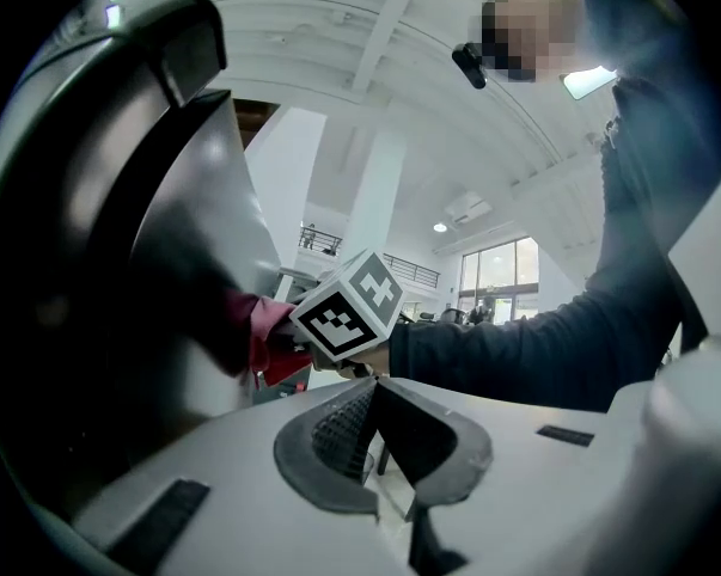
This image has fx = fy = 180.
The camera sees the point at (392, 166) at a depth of 102.2 cm.
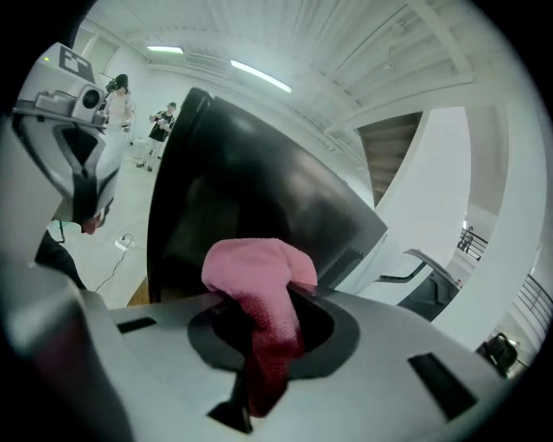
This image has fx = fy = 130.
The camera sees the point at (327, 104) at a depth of 194.4 cm.
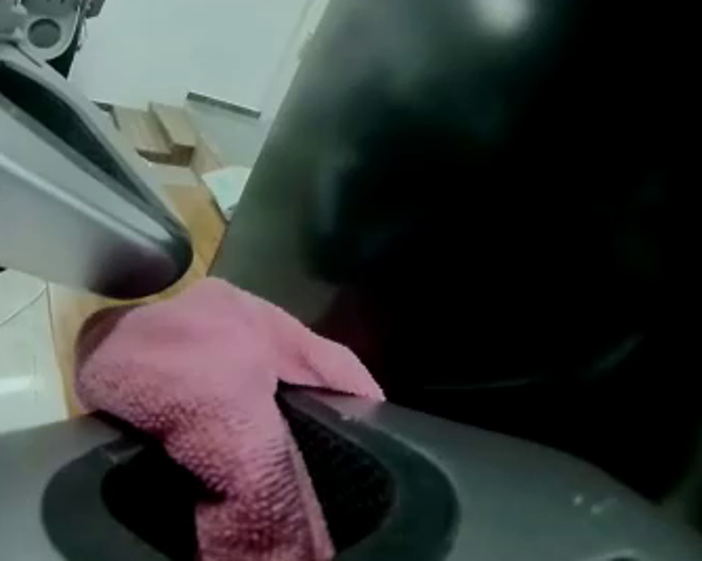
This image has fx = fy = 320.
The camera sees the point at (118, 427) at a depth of 6.5 cm.
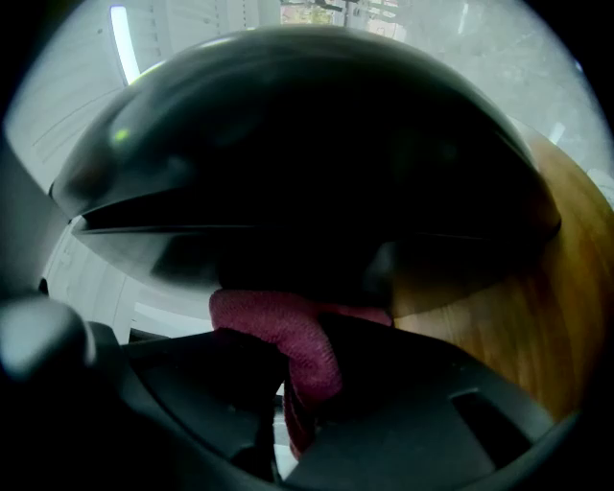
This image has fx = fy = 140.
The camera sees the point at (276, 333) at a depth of 7.6 cm.
